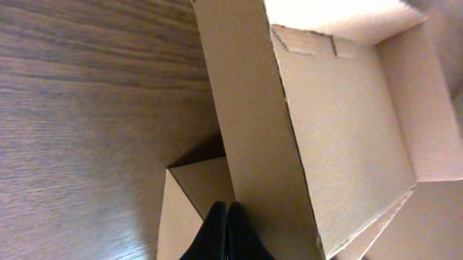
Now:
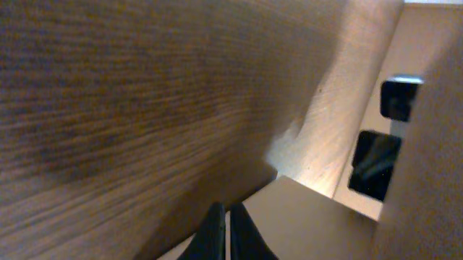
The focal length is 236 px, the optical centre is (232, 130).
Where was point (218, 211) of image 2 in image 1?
on the gripper
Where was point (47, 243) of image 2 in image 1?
[119, 79]
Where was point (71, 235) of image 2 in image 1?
[134, 84]
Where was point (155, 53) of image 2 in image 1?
out of view
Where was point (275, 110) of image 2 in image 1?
hidden
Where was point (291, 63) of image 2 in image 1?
hidden
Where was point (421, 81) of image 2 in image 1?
out of view
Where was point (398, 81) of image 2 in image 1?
out of view
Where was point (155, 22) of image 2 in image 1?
out of view
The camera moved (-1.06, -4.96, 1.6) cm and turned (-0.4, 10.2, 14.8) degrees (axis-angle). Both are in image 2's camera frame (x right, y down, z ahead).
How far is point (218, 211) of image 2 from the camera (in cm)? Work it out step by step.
Match in image 1: it moves with the camera, so can't triangulate
Depth by eye ≈ 8.3 cm
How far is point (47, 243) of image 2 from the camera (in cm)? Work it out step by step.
Match in image 1: (119, 79)
Lens distortion: small
Corrected for the turn = (119, 79) rotated by (0.4, -10.2, -14.8) degrees = (51, 111)
Shift in y = 111 - 243 = -132 px
Pixels from centre = 111 - 130 = -19 px
Depth = (focal length · move down - pixels from centre · move ahead) / shift = (236 · (-4.96) - (-19) · 1.6) / (-132) = (-1170.56 - (-30.4)) / (-132) = -1140.16 / (-132) = 8.6 cm
